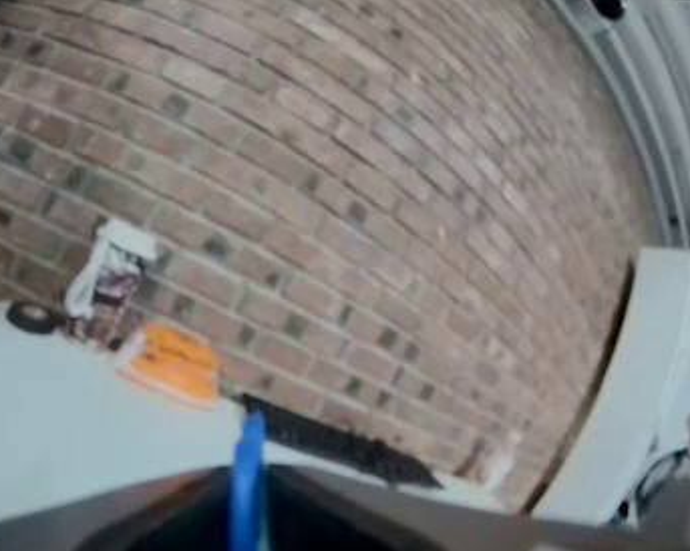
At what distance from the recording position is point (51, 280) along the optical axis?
319 millimetres

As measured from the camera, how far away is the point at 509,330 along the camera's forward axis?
0.81 metres

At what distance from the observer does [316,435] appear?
0.46 metres

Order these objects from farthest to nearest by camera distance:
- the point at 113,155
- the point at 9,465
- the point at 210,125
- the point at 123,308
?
the point at 210,125
the point at 113,155
the point at 123,308
the point at 9,465

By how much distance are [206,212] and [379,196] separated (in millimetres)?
314

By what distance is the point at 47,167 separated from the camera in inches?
12.19

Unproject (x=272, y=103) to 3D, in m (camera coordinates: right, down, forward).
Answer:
(-0.106, -0.294, 0.478)

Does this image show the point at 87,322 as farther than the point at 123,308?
No

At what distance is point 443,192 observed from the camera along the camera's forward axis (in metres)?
0.66

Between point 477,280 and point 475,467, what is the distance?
56.4 cm

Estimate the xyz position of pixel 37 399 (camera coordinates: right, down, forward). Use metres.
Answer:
(-0.269, 0.108, 0.164)

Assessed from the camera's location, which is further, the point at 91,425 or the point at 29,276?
the point at 29,276

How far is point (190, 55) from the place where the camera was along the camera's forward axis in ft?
1.34

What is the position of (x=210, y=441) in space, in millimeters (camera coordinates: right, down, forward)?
(-147, 193, 292)

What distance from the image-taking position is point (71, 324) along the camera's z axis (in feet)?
0.93

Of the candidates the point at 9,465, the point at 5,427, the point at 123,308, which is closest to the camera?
the point at 9,465

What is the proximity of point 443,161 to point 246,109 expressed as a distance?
1.348 feet

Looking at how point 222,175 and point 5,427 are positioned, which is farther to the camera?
point 222,175

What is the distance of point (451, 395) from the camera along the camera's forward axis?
72.1cm

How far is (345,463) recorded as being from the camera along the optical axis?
16.90 inches

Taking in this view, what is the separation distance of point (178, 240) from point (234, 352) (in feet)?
0.68

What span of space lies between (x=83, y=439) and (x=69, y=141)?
439 millimetres

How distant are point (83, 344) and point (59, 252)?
0.531ft
